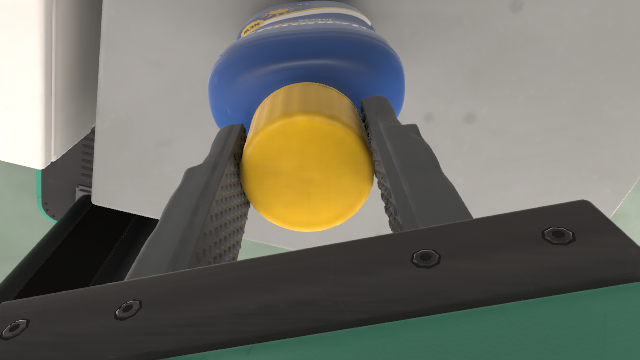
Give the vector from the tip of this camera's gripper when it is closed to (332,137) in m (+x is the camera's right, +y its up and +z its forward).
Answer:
(0.010, -0.004, -0.038)

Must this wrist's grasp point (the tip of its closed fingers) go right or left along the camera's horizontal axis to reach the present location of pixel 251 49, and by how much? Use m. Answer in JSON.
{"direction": "left", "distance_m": 0.030}

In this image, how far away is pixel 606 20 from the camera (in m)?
0.41

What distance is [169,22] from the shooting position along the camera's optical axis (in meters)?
0.40

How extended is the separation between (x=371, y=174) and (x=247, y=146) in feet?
0.15

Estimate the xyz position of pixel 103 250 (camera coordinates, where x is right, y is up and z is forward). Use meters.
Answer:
(-0.502, -0.163, 0.993)

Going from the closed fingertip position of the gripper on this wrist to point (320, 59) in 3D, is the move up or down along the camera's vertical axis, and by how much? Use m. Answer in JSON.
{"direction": "up", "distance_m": 0.039}

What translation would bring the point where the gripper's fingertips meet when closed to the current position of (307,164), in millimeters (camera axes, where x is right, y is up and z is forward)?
(1, -13, -34)

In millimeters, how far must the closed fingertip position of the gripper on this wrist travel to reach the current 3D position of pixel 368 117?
37

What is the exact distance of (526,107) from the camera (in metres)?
0.45

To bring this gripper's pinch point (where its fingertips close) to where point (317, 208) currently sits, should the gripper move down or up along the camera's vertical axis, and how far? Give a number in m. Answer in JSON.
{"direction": "down", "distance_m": 0.029}

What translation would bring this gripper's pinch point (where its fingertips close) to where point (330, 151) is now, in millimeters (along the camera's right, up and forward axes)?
(9, -9, -36)

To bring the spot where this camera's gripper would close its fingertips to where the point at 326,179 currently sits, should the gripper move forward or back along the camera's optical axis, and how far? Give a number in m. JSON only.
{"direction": "back", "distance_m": 0.031}

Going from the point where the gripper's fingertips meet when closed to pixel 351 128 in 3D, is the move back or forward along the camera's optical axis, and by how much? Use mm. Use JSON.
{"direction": "back", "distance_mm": 39}

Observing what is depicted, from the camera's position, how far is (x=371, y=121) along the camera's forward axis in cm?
15.3

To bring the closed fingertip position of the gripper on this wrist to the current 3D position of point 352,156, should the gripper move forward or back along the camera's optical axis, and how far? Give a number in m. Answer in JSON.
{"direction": "back", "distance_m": 0.035}

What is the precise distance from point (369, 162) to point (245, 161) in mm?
44

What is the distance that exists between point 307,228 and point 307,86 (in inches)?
2.20

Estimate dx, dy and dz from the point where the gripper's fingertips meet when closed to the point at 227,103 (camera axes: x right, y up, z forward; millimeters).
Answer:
(-41, 19, 29)

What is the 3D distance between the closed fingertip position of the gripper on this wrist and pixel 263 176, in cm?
3.9
